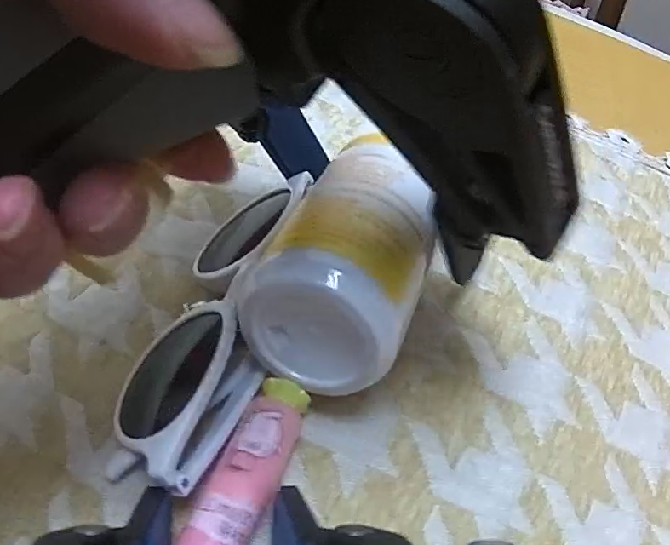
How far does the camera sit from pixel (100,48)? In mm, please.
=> I'd say 95 mm.
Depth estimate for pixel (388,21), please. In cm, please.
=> I'd estimate 10.6 cm.
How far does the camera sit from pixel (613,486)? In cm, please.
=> 18.1 cm, roughly.
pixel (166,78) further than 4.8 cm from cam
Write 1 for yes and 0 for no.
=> 1
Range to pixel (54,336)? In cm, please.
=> I'd say 19.3 cm.
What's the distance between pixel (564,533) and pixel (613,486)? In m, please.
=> approx 0.026 m
